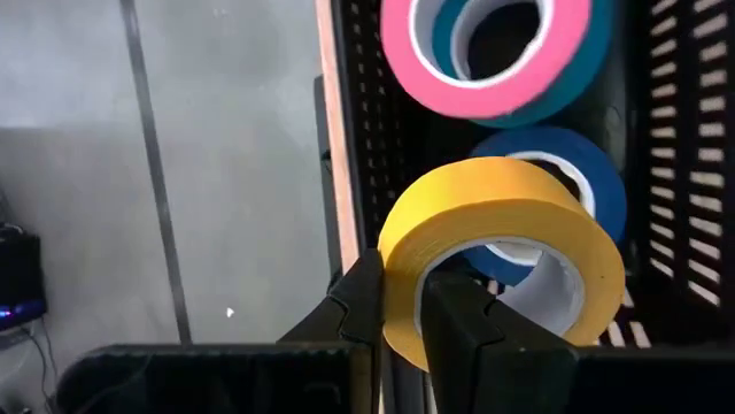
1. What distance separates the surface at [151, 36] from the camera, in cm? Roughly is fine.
Roughly 139 cm.
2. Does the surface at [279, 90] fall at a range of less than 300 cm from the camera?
yes
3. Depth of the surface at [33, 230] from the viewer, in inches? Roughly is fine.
The depth is 78 in.
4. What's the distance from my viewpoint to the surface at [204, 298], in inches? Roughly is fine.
About 60 in.
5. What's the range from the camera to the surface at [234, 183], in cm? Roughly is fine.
About 135 cm from the camera.
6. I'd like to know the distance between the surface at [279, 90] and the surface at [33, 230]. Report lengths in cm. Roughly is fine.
~179 cm
